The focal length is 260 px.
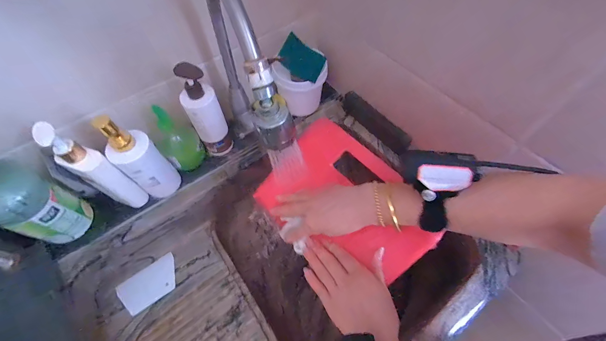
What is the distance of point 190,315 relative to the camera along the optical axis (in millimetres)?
537

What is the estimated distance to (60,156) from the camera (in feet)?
1.371

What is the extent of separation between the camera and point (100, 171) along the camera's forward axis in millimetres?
480

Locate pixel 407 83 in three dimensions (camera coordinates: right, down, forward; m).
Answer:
(0.216, -0.180, 0.546)

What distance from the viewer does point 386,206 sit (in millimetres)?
308

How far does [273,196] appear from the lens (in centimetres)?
43.8

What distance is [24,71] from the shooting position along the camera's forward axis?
0.528 metres

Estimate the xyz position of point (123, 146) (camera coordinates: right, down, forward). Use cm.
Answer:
(-31.1, -4.1, 45.6)

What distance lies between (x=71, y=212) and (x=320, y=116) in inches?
22.63

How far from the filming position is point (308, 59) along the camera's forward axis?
58.6cm

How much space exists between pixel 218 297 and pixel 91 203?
0.319 metres

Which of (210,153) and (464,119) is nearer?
(464,119)

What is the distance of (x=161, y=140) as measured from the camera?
542 millimetres

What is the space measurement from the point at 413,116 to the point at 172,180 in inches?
21.82

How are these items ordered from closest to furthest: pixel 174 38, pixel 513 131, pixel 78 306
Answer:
pixel 513 131, pixel 78 306, pixel 174 38

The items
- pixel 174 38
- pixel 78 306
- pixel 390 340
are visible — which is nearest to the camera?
pixel 390 340

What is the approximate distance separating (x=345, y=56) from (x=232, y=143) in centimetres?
34.7

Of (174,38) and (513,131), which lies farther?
(174,38)

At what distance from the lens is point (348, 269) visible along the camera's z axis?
35.7 cm

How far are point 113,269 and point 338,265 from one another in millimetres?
507

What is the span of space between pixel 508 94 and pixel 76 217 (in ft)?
2.482

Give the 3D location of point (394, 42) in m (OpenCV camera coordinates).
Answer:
(0.188, -0.261, 0.540)
